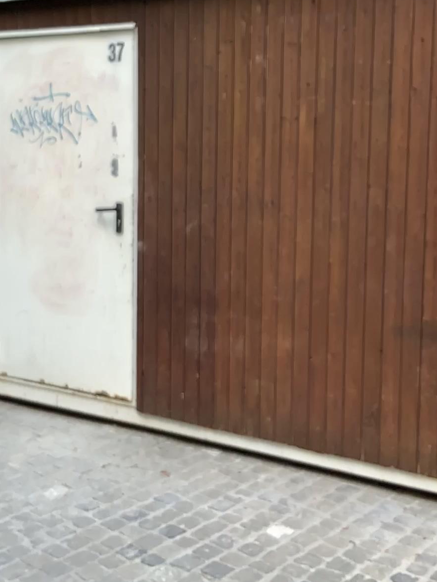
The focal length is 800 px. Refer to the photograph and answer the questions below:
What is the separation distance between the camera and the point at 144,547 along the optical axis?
3.14 meters

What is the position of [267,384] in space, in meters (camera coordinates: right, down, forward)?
(0.24, 0.45, 3.94)

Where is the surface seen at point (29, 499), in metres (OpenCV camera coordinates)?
(-0.81, 0.89, 3.53)

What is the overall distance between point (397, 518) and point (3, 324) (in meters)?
2.61

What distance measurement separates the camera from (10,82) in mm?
4585

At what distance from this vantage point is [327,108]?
3.57 meters

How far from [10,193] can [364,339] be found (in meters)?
2.29

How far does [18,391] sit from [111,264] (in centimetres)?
107

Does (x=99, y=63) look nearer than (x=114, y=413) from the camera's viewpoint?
Yes

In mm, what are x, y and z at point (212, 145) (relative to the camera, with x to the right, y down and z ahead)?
(-34, -719, 3913)

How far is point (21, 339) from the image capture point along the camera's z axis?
478 centimetres

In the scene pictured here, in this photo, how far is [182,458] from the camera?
13.2ft

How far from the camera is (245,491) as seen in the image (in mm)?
3654

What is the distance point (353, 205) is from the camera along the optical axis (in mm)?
3571

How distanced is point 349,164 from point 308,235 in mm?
387

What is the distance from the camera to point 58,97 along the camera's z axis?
14.4 ft

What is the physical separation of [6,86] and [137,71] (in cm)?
98

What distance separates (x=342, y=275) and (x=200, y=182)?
34.3 inches

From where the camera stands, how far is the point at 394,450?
3655 millimetres
